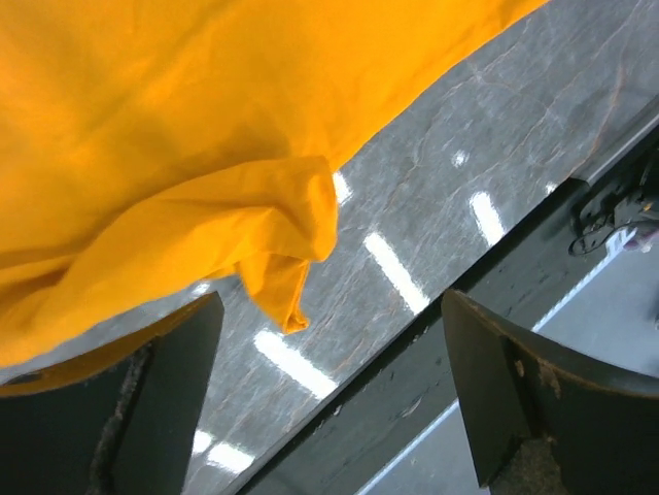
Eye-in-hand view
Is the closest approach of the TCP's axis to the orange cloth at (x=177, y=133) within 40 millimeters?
no

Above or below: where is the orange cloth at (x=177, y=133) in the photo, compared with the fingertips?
In the photo, the orange cloth at (x=177, y=133) is above the fingertips.

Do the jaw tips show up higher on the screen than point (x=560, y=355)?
Yes.

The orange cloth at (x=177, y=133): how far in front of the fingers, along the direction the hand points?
9 centimeters in the pointing direction.

